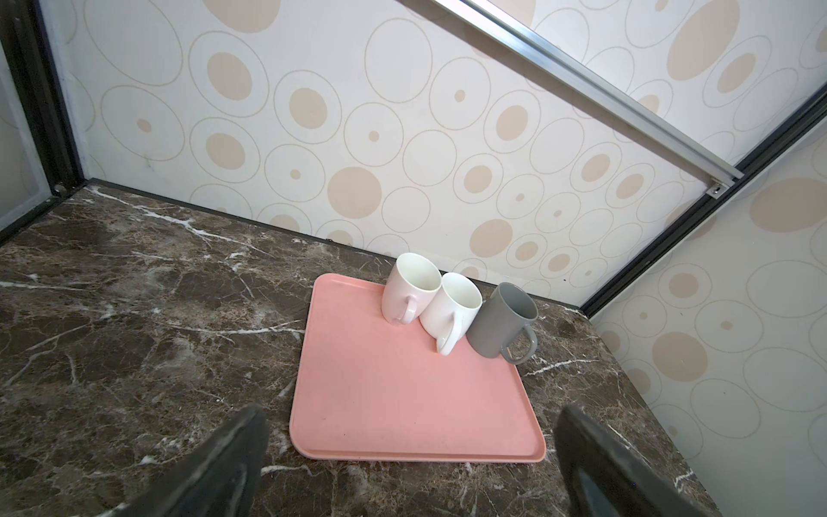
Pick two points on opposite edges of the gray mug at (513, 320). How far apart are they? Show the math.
True span ≈ 12.7 cm
Edges: (491, 358), (528, 295)
Span in pixels = √((528 − 491)² + (358 − 295)²) = 73 px
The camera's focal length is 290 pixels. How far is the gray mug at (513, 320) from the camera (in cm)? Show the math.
Depth = focal length × true span / span in pixels = 290 × 12.7 / 73 = 50.5 cm
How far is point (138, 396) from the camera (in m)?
0.294
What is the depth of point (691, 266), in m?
0.691
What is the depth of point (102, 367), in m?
0.298
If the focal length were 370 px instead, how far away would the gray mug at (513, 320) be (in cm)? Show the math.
Depth = focal length × true span / span in pixels = 370 × 12.7 / 73 = 64.4 cm
